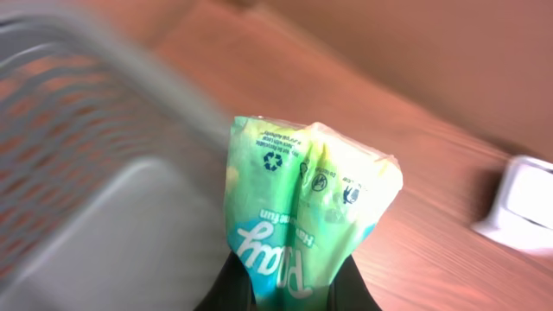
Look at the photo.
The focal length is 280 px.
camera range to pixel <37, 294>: 36.7 centimeters.
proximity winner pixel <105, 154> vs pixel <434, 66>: Pixel <105, 154>.
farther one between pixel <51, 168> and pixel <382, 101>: Pixel <382, 101>.
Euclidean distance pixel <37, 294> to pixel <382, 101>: 61.3 centimeters.
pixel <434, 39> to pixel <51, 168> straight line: 54.7 centimeters.
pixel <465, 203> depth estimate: 47.7 centimeters.
